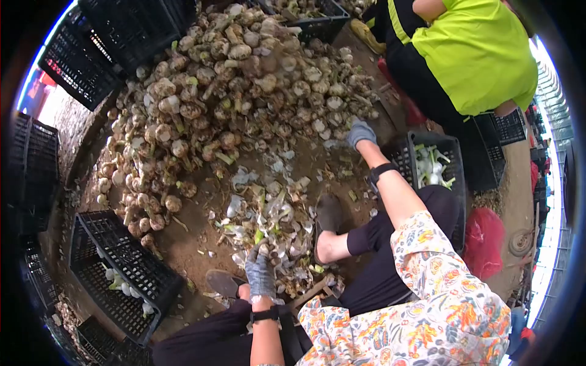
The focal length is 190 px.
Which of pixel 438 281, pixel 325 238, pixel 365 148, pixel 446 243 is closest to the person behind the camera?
pixel 438 281

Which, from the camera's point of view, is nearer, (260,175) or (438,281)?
(438,281)

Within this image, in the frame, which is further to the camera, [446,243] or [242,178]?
[242,178]

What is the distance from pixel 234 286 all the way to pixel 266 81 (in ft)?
2.04

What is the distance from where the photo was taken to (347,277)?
2.134ft

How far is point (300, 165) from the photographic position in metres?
0.64

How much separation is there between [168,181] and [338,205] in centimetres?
56.9

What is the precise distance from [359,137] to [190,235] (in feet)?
2.01

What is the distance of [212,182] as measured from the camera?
595 mm

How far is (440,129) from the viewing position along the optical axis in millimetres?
717

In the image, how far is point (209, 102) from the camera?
47.0 centimetres

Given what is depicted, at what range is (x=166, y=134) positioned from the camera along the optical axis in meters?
0.40

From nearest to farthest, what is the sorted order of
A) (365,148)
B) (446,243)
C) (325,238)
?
(446,243) → (365,148) → (325,238)

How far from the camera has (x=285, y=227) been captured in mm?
595

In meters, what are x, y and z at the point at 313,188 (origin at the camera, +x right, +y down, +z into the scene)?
(0.074, 0.009, 0.646)

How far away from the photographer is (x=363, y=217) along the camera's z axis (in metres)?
0.66

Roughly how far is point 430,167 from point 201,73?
76.0 centimetres

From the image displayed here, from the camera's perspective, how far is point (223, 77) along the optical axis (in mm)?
386

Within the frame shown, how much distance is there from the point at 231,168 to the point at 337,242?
40.7cm

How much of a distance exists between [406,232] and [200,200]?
0.59m

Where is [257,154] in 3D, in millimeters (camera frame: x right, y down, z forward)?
(-118, -105, 623)

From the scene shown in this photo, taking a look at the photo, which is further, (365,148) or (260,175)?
(260,175)

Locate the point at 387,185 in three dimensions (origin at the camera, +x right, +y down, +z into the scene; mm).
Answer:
(196, -1, 352)
